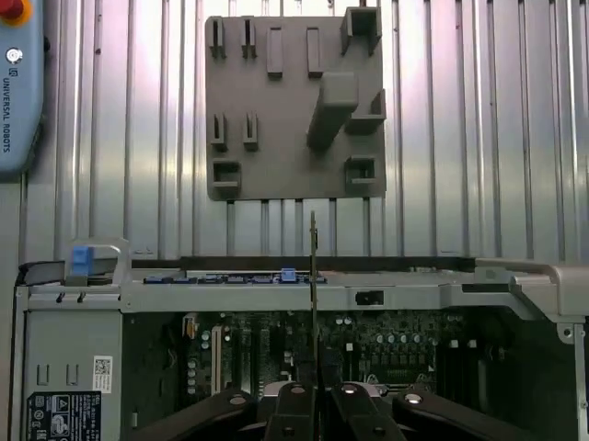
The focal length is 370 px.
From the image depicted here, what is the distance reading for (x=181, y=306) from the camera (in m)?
0.25

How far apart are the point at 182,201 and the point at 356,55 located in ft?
0.88

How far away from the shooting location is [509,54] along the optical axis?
0.45 metres

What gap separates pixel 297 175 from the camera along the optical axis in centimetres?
42.2

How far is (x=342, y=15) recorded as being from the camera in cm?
44.0

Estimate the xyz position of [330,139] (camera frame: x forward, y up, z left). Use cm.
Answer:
(39.2, 9.3, -3.9)

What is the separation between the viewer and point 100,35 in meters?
0.43

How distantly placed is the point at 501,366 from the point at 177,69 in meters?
0.48

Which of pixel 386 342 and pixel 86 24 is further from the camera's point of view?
pixel 86 24

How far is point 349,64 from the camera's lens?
16.95 inches

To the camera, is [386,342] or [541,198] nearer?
[386,342]

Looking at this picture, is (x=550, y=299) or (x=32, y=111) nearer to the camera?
(x=550, y=299)

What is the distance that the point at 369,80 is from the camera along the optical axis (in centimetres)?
43.1

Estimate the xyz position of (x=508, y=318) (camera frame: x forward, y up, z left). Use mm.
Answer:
(349, -90, -207)

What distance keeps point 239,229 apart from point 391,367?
0.23m

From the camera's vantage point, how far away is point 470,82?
44.2 cm

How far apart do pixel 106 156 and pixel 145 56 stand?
129mm
